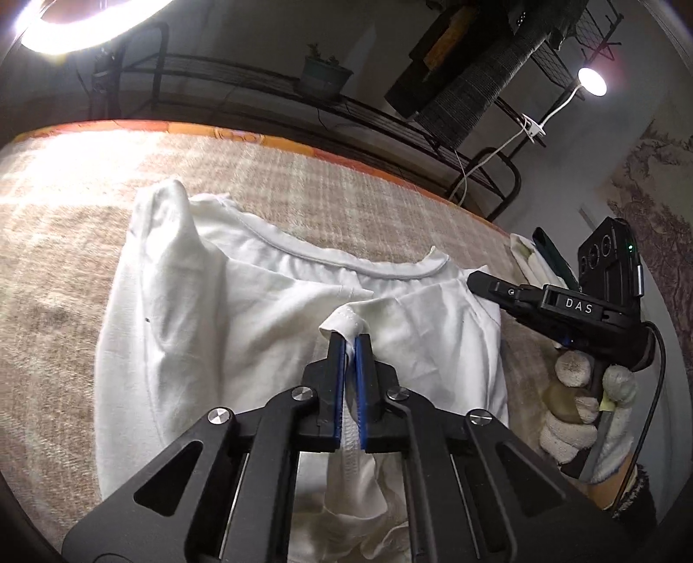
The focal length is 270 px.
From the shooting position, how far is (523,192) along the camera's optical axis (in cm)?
123.8

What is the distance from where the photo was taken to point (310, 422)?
0.070 m

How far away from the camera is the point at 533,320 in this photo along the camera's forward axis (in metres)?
0.211

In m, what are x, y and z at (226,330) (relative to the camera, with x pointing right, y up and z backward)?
(-0.057, -0.027, -0.115)

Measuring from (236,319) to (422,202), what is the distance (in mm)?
257

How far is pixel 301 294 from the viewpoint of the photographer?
13.9 centimetres

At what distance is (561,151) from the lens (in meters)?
0.977

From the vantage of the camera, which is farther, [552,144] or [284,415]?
[552,144]

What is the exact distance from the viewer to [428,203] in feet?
1.018

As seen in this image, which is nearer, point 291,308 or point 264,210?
point 291,308

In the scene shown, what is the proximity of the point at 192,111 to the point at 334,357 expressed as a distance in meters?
1.082

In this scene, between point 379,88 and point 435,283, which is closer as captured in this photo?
point 435,283

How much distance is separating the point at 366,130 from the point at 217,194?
111.5 centimetres

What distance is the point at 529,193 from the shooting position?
1.195 metres

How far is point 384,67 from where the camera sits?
929 millimetres

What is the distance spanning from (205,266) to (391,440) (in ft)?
0.342

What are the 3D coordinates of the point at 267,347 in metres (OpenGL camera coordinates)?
(-0.038, -0.035, -0.119)

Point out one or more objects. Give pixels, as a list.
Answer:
- plaid blanket (57,269)
